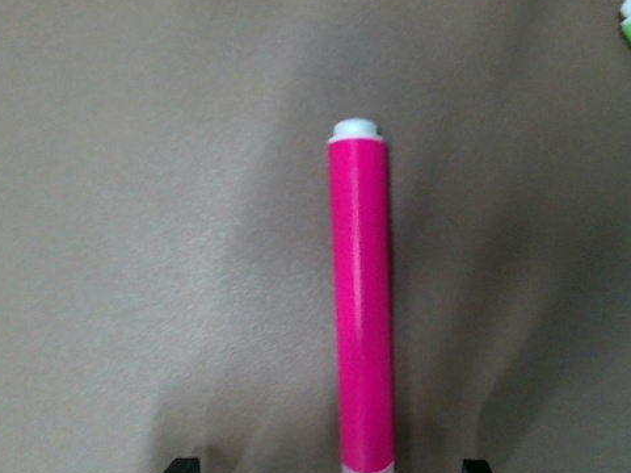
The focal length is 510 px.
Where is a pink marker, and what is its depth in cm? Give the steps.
Position in the image: (357, 146)
Endpoints: (337, 354), (390, 353)
Span in pixels = sqrt((390 - 337)**2 + (354 - 353)**2) = 53 px
Actual span ~ 1.5 cm
Distance = focal length * actual span / span in pixels = 510 * 1.5 / 53 = 14.4 cm
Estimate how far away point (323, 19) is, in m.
0.143
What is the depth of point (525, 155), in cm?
14.6
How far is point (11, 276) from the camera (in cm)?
14.8
